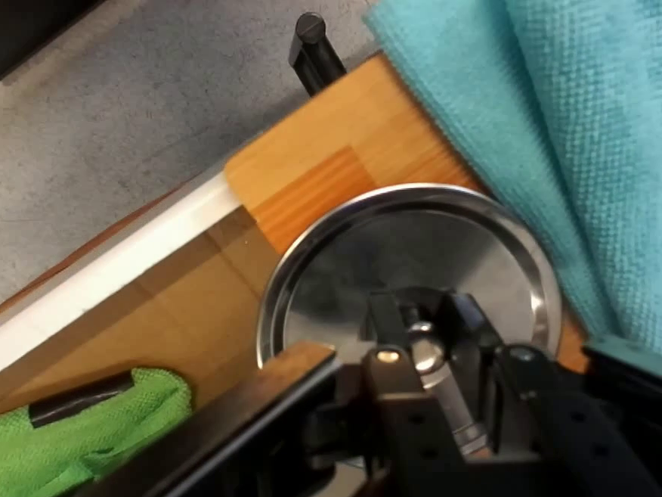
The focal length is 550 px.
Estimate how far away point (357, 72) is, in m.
0.157
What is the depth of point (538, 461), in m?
0.092
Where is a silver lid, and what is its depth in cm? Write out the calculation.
Pixel: (417, 235)
Edge pixels: (271, 278), (549, 266)
Apparent size = √((549 − 271)² + (278 − 266)²) = 278 px
Real size ≈ 8.5 cm
Distance from the camera = focal length × real size / apparent size = 550 × 8.5 / 278 = 16.8 cm
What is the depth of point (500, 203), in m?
0.164
